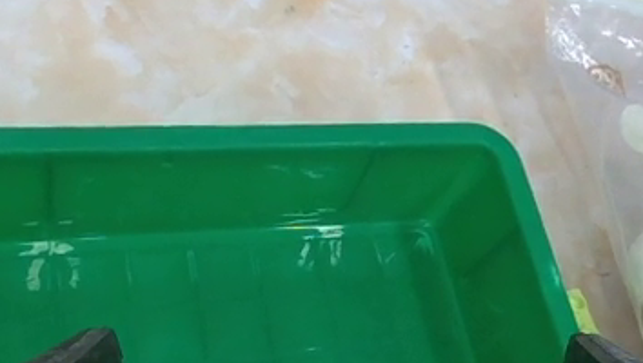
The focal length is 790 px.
[request] Compute the depth of the spot at column 424, row 127 in camera coordinates.
[reply] The spot at column 424, row 127 sits about 13 inches away.
[request] Please determine how far apart the spot at column 514, row 325 and the spot at column 435, row 19 are.
[reply] About 8 inches apart.
[request] How far back from the lens is the spot at column 435, row 19?
[reply] Roughly 18 inches.
[request] How much distance separates the camera from the spot at column 514, row 325?
[reply] About 12 inches.
